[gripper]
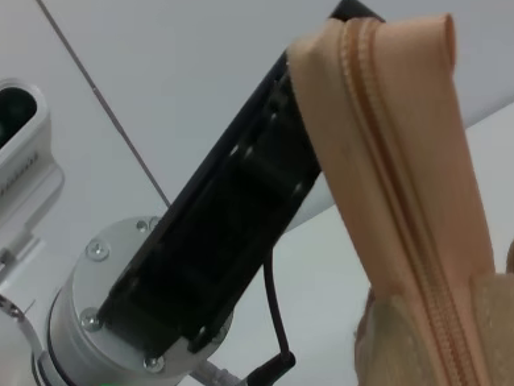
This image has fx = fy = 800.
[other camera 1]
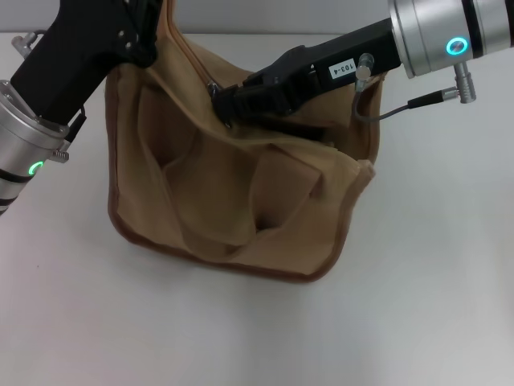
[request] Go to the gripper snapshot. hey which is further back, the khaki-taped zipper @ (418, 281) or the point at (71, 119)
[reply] the point at (71, 119)
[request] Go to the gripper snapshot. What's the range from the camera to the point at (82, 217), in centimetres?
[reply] Somewhere near 73.0 cm.
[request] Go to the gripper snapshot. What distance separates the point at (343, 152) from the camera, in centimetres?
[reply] It's about 13.3 cm away.
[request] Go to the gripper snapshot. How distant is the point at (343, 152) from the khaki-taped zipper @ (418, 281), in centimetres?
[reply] Around 2.9 cm.
